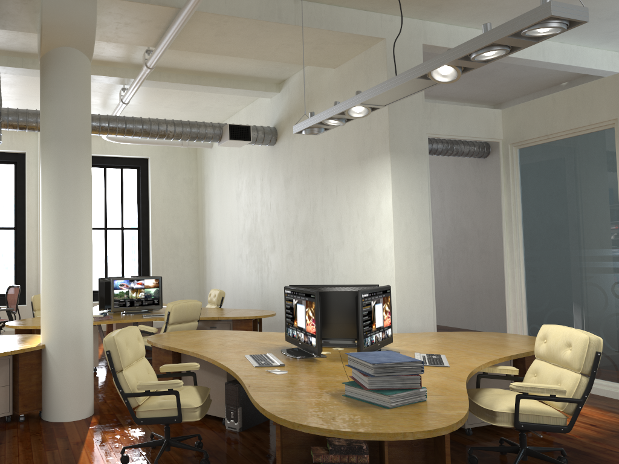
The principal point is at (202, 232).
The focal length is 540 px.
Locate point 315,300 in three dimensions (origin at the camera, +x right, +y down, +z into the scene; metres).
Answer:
(0.88, 0.53, 4.16)

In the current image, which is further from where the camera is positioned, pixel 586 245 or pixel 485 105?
pixel 485 105

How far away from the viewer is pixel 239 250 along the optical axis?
1051 cm

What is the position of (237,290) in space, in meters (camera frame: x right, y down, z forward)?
(0.69, 1.15, 10.60)

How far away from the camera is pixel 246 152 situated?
10159 millimetres

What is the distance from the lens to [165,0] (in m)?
5.48

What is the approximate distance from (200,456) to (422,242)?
380 cm

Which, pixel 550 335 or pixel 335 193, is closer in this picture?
pixel 550 335

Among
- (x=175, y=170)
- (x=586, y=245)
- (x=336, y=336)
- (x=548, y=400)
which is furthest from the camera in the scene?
(x=175, y=170)

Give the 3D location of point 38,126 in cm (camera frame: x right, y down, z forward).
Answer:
(-237, -152, 774)

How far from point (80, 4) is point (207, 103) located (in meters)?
4.90

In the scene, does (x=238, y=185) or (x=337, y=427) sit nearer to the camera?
(x=337, y=427)

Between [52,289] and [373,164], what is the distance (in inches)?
160

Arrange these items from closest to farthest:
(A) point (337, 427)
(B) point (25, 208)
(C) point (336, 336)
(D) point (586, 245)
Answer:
(A) point (337, 427)
(C) point (336, 336)
(D) point (586, 245)
(B) point (25, 208)

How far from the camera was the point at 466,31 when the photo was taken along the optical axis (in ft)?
22.4

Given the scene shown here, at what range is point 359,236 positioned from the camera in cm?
688

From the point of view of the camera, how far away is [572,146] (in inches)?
242

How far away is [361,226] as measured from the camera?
684cm

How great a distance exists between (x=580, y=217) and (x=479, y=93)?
432 centimetres

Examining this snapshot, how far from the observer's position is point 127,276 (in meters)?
20.4

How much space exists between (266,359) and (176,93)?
6.20m

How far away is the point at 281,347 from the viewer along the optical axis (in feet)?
16.0

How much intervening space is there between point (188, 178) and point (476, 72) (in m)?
6.45
